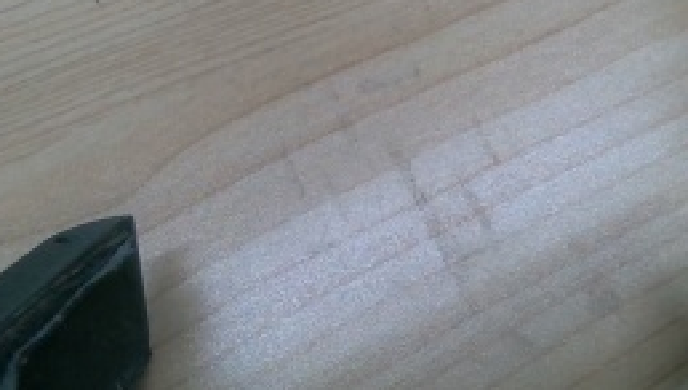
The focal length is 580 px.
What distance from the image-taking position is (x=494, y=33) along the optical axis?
0.380 ft

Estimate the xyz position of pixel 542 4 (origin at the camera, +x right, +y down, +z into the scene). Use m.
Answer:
(0.041, -0.039, 0.118)

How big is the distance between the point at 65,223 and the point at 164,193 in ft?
0.060

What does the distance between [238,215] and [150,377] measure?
3.1 centimetres

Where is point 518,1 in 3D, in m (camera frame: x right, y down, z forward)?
(0.036, -0.040, 0.118)

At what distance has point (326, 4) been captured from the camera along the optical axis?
0.391 ft

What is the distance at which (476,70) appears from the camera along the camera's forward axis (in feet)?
0.371

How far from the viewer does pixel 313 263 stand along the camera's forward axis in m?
0.101

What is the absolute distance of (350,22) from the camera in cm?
11.7

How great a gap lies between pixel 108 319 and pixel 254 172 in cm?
4.0

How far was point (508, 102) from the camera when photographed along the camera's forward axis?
111 millimetres

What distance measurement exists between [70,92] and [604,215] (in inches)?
4.07

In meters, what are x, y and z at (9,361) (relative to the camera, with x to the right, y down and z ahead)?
(-0.034, 0.017, 0.060)

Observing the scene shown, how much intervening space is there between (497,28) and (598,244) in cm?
4.7

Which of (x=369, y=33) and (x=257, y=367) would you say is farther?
(x=369, y=33)

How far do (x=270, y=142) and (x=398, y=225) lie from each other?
0.094ft

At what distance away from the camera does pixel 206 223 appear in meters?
0.104

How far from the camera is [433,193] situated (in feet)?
0.344

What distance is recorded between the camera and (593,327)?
0.096 m
